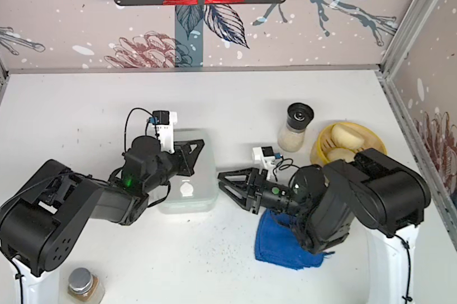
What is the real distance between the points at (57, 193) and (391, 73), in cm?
110.2
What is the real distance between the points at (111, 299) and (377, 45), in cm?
102.7
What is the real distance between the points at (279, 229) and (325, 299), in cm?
15.9
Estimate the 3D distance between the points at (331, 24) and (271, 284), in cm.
75.1
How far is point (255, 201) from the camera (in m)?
0.853
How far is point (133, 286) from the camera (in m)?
0.836
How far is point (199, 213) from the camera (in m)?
0.923
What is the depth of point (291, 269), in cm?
85.1
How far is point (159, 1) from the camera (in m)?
0.925
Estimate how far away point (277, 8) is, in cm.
115.0
